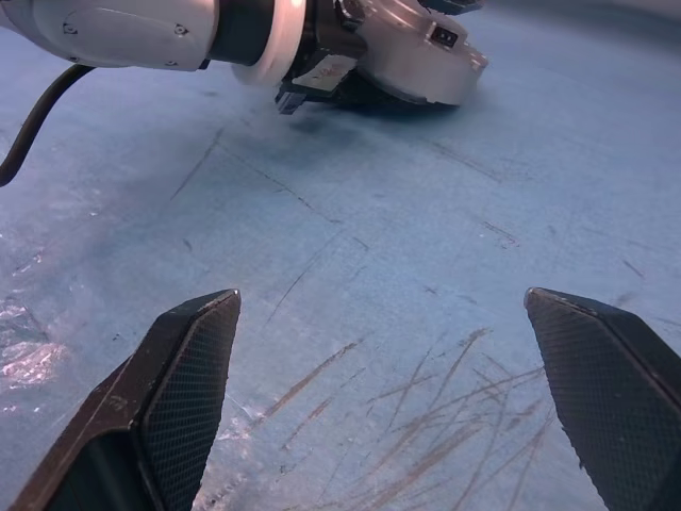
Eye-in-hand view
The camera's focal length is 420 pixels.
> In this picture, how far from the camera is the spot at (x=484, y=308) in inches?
Estimated at 6.9 inches.
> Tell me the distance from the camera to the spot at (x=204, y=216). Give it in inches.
Approximately 7.9 inches.
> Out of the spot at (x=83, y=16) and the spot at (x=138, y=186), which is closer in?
The spot at (x=83, y=16) is in front.
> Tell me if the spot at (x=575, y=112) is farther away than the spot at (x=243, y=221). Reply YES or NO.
YES.
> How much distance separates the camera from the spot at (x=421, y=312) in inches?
6.8 inches, roughly.
